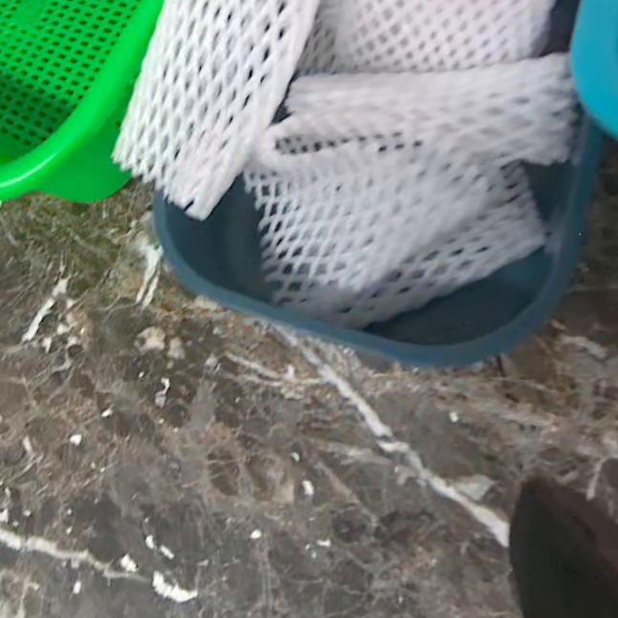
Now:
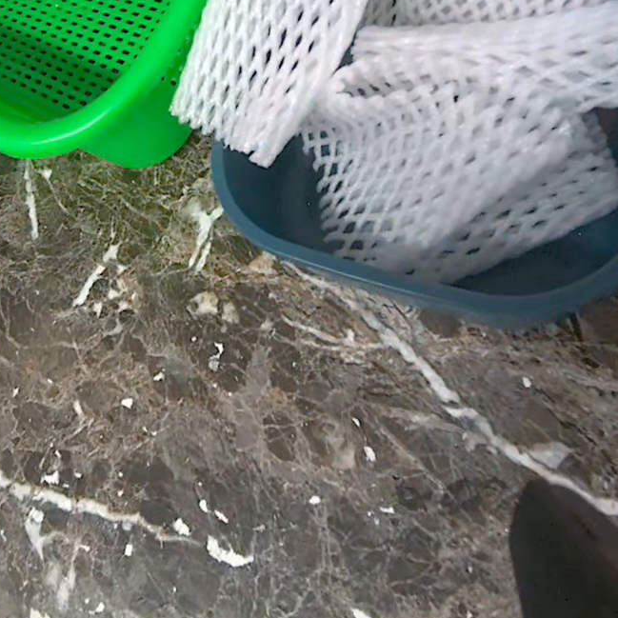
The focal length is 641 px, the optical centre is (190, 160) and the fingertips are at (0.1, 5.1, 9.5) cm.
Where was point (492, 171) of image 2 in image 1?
[415, 222]
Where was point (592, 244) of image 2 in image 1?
[514, 284]
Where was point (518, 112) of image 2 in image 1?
[440, 166]
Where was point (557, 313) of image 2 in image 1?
[478, 355]
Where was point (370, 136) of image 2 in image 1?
[306, 182]
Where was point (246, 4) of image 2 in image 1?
[183, 57]
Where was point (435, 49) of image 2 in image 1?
[364, 103]
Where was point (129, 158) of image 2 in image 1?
[78, 193]
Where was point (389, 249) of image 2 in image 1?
[324, 292]
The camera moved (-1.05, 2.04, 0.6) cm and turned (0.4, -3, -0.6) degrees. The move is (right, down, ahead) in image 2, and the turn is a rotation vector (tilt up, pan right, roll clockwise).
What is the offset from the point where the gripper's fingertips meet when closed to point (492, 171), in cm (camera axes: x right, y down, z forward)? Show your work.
Same point in image 1: (415, 222)
Lens distortion: small
With the camera's turn undone = (415, 222) rotated by (-0.4, 3, 0.6) degrees = (453, 230)
Parallax in y = 230 − 171 = 59 px
Pixels from centre = 230 − 160 = 70 px
Depth = (focal length × move down − pixels from centre × move ahead) / parallax = (641 × 2.04 − 70 × 0.6) / 59 = (1307.64 − 42) / 59 = 1265.64 / 59 = 21.5 cm
Right of the camera = (x − centre x) × depth / focal length = (492 − 190) × 21.5 / 641 = 10.1 cm
Down from the camera = (y − centre y) × depth / focal length = (171 − 160) × 21.5 / 641 = 0.4 cm
From the fingertips = (right, down, depth) − fingertips = (10.1, 0.4, 21.5) − (0.1, 5.1, 9.5) = (10.0, -4.7, 12.0) cm
Between the fingers? no
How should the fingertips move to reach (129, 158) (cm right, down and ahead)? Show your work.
Same point in image 1: (78, 193)
Lens distortion: small
With the camera's turn undone = (78, 193) rotated by (-0.4, 3, 0.6) degrees = (112, 196)
Parallax in y = 196 − 158 = 38 px
Pixels from centre = 196 − 160 = 36 px
Depth = (focal length × move down − pixels from centre × move ahead) / parallax = (641 × 2.04 − 36 × 0.6) / 38 = (1307.64 − 21.6) / 38 = 1286.04 / 38 = 33.8 cm
Right of the camera = (x − centre x) × depth / focal length = (129 − 190) × 33.8 / 641 = -3.2 cm
Down from the camera = (y − centre y) × depth / focal length = (158 − 160) × 33.8 / 641 = -0.1 cm
From the fingertips = (right, down, depth) − fingertips = (-3.2, -0.1, 33.8) − (0.1, 5.1, 9.5) = (-3.3, -5.2, 24.3) cm
Between the fingers? no
